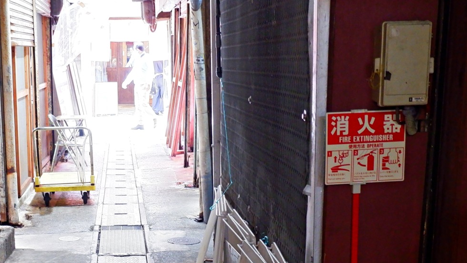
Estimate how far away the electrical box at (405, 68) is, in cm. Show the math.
Edges: (401, 20), (401, 106)
Actual size: about 26.3 cm
Size in pixels = 106 - 20 = 86 px
Focal length: about 780 px
Depth = focal length * actual size / size in pixels = 780 * 26.3 / 86 = 238.5 cm
